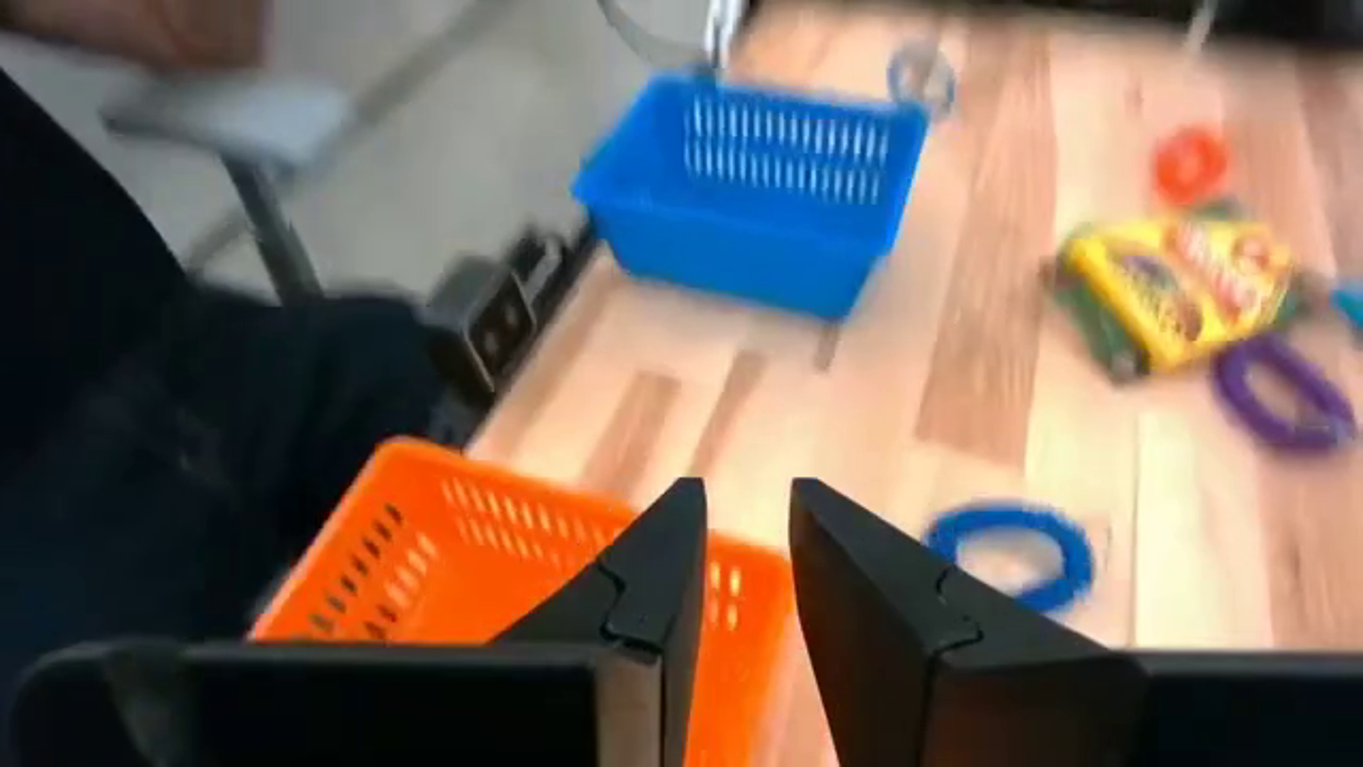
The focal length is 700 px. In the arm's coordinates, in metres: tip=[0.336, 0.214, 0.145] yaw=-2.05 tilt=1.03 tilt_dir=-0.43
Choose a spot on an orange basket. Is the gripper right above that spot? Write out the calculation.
Orange basket: at (452, 542)
Where the gripper would land: (749, 695)
Error right in the image ≈ -0.115 m
Error up in the image ≈ 0.069 m
Image right, in the arm's axes = (cos(yaw), sin(yaw)) = (cos(-2.05), sin(-2.05)) = (-0.461, -0.887)
Image up, in the arm's axes = (-sin(yaw), cos(yaw)) = (0.887, -0.461)
Move = error right × image right + error up × image up = -0.115 × (-0.461, -0.887) + 0.069 × (0.887, -0.461) = (0.114, 0.070) m
Goal = tip + move = (0.336, 0.214) + (0.114, 0.070) = (0.450, 0.284) m
Distance to move = √(0.114² + 0.070²) = 0.134 m
Lined up (within 0.02 m)? 0.134 ≥ 0.02, so no
